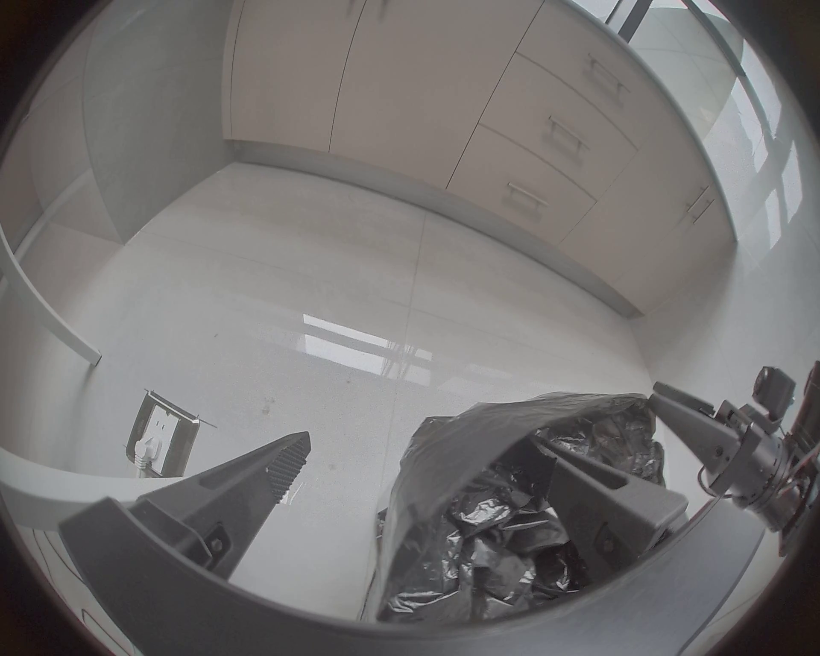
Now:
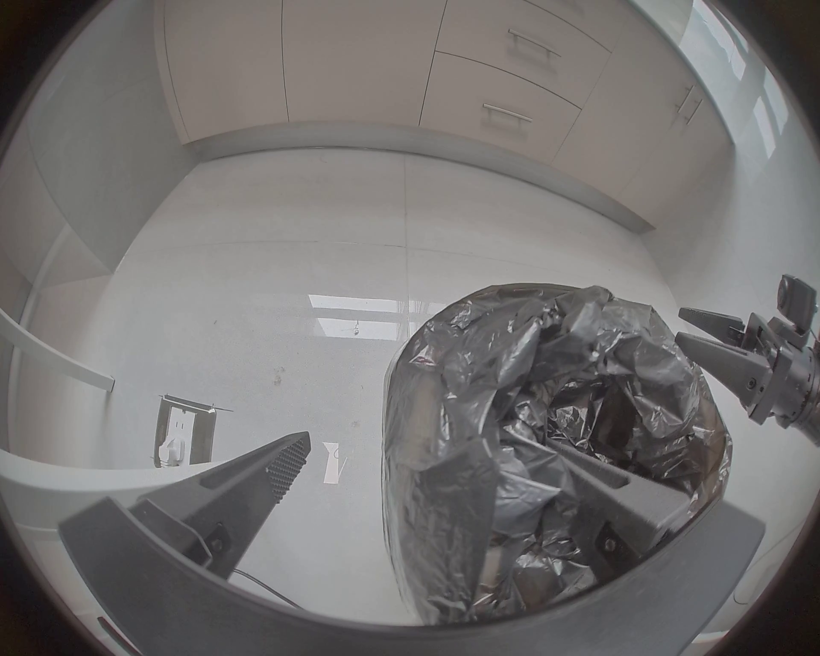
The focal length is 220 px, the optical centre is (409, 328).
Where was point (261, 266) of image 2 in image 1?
[272, 292]
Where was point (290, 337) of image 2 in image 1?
[286, 370]
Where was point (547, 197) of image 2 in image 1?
[547, 276]
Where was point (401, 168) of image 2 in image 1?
[420, 224]
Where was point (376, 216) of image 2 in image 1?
[388, 269]
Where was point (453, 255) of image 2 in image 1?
[450, 322]
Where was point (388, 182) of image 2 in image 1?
[405, 236]
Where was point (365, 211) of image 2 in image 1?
[379, 262]
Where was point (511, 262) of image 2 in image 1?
[502, 337]
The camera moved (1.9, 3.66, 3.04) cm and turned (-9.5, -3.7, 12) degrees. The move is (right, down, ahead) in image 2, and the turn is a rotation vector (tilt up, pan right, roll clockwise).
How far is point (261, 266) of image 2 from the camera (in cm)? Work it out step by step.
Match in image 1: (272, 292)
Lens distortion: too large to triangulate
Estimated depth ~ 35.4 cm
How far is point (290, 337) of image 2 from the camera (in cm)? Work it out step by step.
Match in image 1: (286, 370)
Lens distortion: too large to triangulate
Estimated depth ~ 30.9 cm
